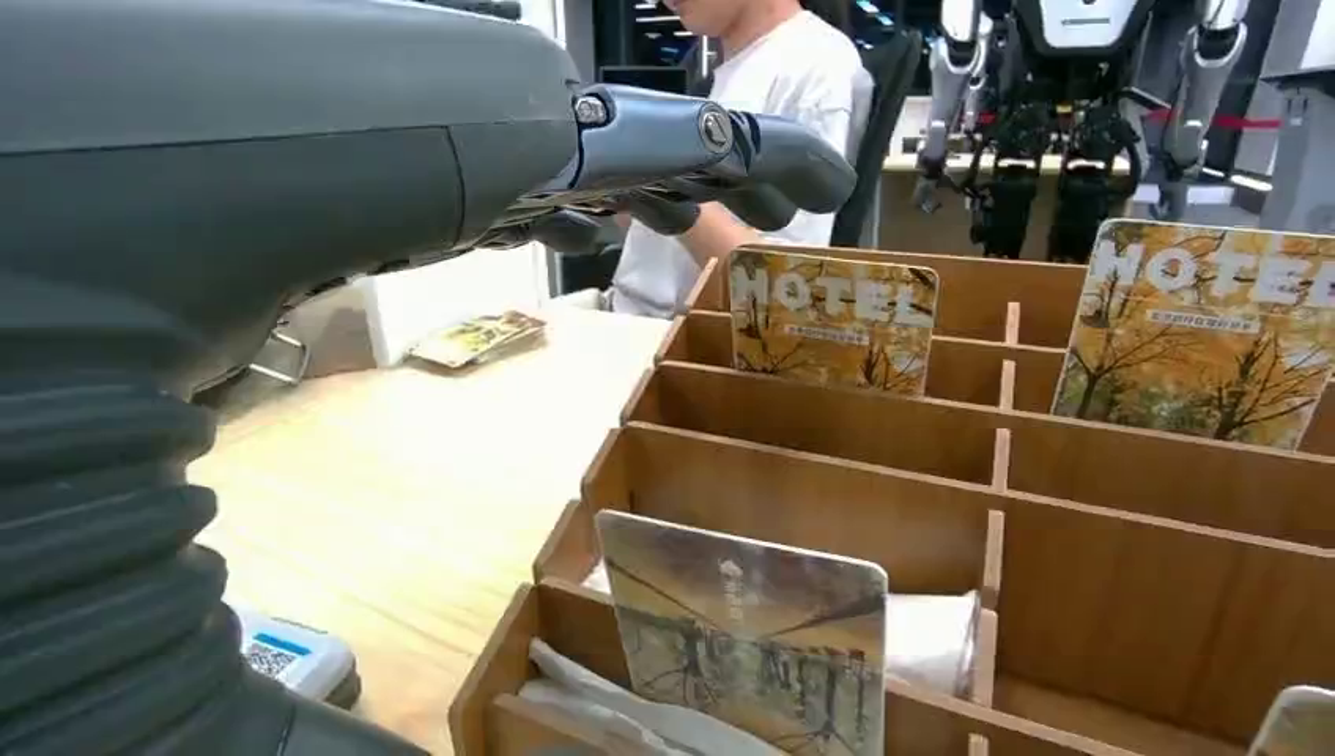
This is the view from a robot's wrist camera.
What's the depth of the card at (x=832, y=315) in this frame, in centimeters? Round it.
Close to 18 cm.
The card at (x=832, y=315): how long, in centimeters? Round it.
Probably 5 cm.
